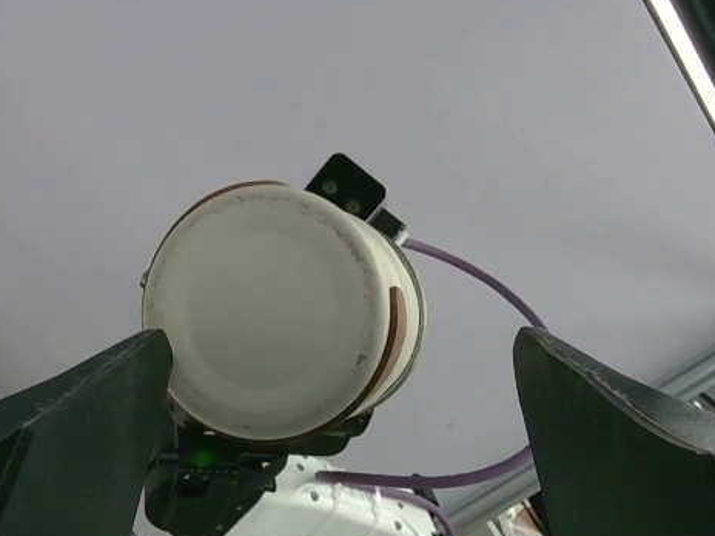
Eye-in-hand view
- I need the actual distance from the spot at pixel (546, 194) to the spot at pixel (635, 262), not the on-screen one. (Unit: mm)
- The straight-line distance between the spot at pixel (546, 194) and the spot at pixel (635, 262) is 151 mm.
- Quick one: depth of the spot at pixel (544, 348) in mm?
- The range from the camera to the spot at pixel (544, 348) is 129 mm.
- Which has more distance from the camera: the spot at pixel (546, 194) or the spot at pixel (253, 382)?
- Looking at the spot at pixel (253, 382) and the spot at pixel (546, 194), the one further back is the spot at pixel (546, 194).
- What's the depth to the spot at pixel (416, 390) in mm?
- Judging by eye, the spot at pixel (416, 390) is 801 mm from the camera.
- Work out how far the spot at pixel (490, 358) is from the camera's viewpoint. (Unit: mm)
- The spot at pixel (490, 358) sits 795 mm from the camera.
